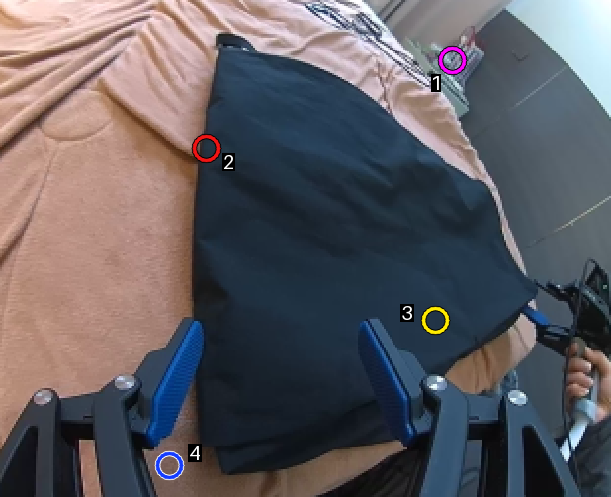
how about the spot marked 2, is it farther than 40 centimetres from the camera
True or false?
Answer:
False.
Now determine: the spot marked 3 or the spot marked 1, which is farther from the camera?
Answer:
The spot marked 1.
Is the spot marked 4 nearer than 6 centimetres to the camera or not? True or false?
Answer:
False.
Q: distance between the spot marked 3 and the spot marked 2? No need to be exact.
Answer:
About 20 centimetres.
